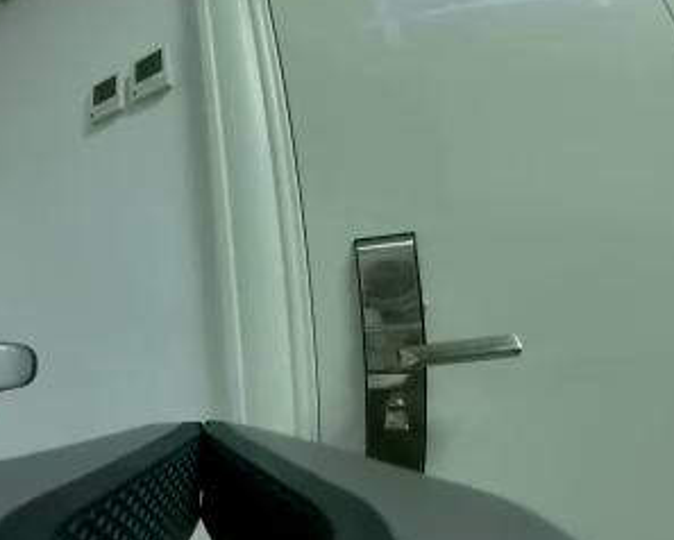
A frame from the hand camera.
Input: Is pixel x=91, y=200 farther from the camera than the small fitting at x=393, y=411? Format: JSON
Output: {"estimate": true}
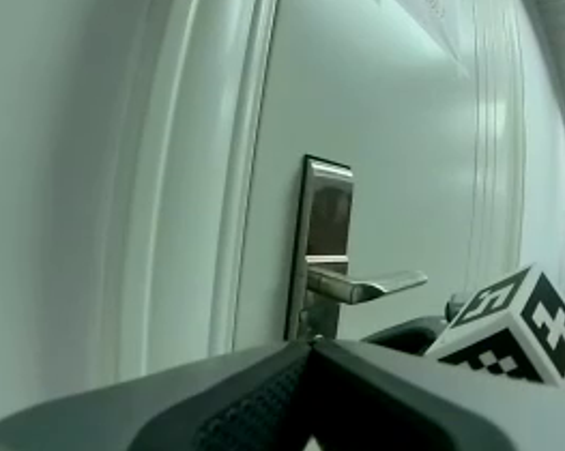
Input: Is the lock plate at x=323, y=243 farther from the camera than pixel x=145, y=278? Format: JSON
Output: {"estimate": true}
